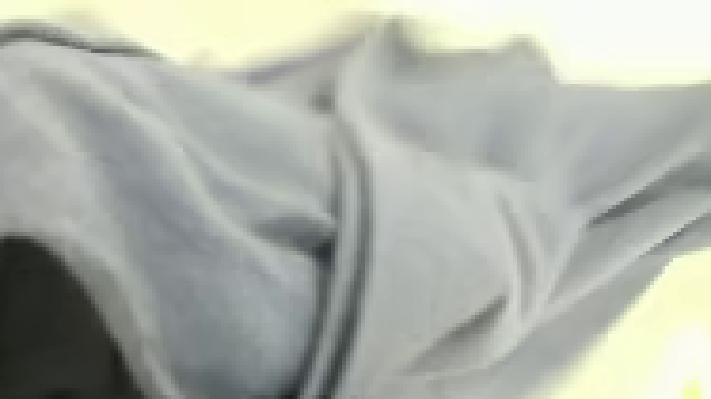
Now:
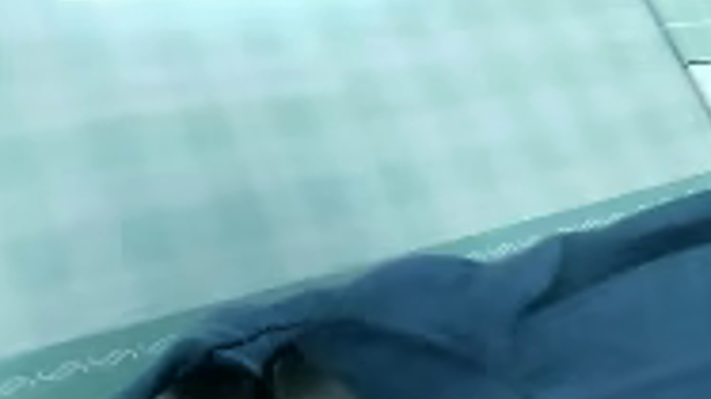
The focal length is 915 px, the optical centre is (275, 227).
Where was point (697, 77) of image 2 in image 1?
out of view
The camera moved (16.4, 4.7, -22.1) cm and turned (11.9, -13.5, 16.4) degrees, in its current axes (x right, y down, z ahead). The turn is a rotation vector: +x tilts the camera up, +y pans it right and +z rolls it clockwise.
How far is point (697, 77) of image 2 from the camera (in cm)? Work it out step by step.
In image 1: out of view, so can't triangulate
Depth by eye: about 91.6 cm
